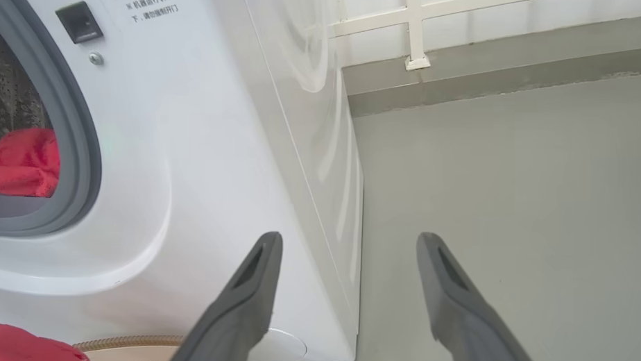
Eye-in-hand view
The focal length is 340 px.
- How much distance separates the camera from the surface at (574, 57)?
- 90.7 centimetres
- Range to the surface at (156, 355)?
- 42.6 centimetres
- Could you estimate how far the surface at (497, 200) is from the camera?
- 65.3 centimetres
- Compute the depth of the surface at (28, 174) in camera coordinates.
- 39.6 centimetres
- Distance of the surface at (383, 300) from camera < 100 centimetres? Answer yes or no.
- Yes
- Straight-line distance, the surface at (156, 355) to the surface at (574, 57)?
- 116.1 centimetres
